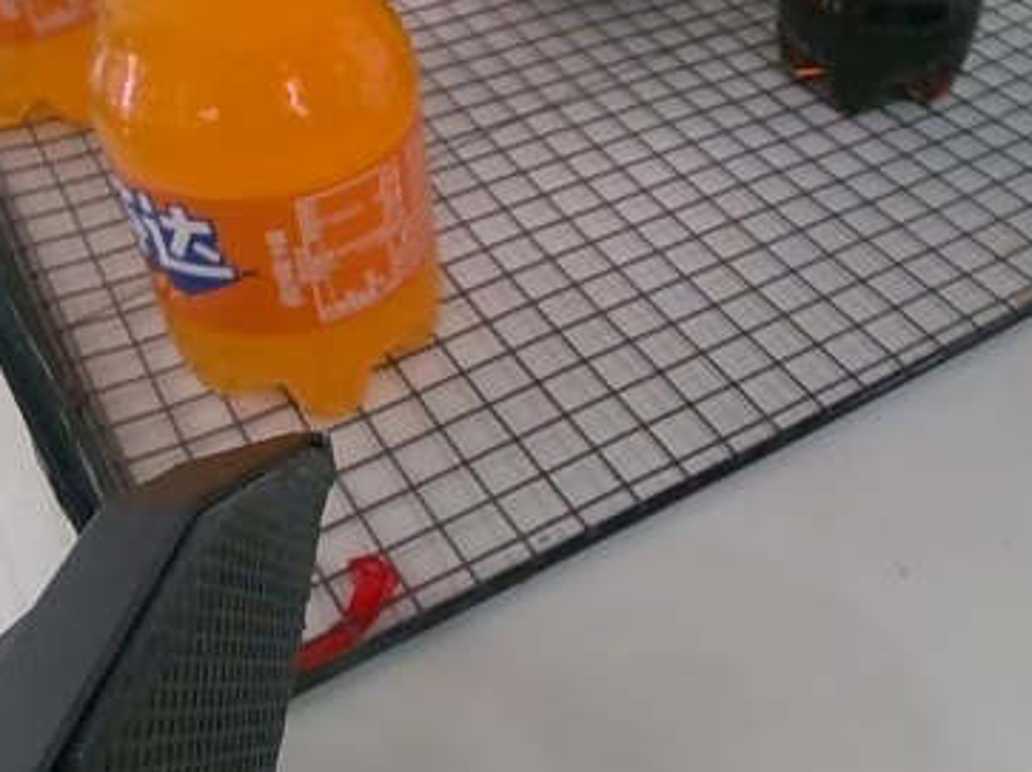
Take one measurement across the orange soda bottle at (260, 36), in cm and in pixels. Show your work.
Real size ≈ 5.5 cm
Opposite edges: (93, 64), (397, 14)
Apparent size = √((397 - 93)² + (64 - 14)²) = 308 px
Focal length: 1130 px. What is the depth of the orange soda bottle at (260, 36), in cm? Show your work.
Distance from the camera = focal length · real size / apparent size = 1130 · 5.5 / 308 = 20.2 cm
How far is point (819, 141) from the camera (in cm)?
33.1
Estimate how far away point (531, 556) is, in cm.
22.3
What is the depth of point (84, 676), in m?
0.064
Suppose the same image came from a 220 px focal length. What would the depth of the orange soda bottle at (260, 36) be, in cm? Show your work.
Distance from the camera = focal length · real size / apparent size = 220 · 5.5 / 308 = 3.9 cm
